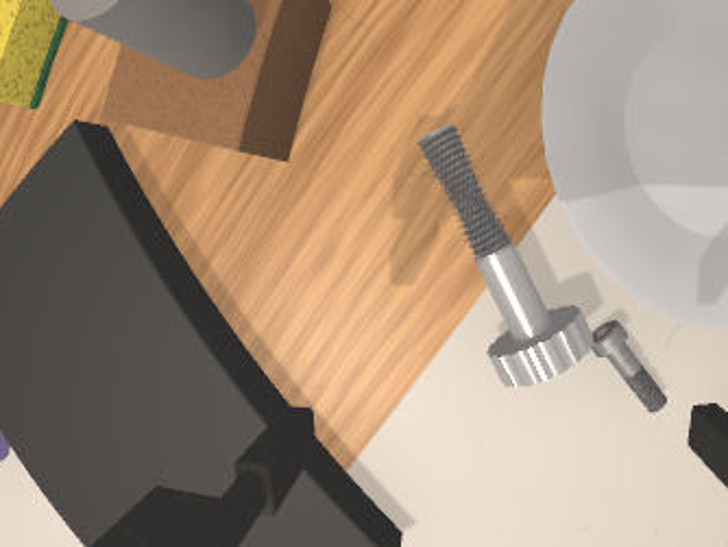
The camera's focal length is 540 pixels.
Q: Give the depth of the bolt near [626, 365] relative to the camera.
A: 19.4 centimetres
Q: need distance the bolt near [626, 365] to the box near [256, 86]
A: 17.1 centimetres
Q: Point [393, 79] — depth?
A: 20.7 centimetres
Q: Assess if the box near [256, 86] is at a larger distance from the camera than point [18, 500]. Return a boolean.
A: False
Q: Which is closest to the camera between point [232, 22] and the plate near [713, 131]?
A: Point [232, 22]
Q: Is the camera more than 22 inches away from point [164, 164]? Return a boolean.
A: False
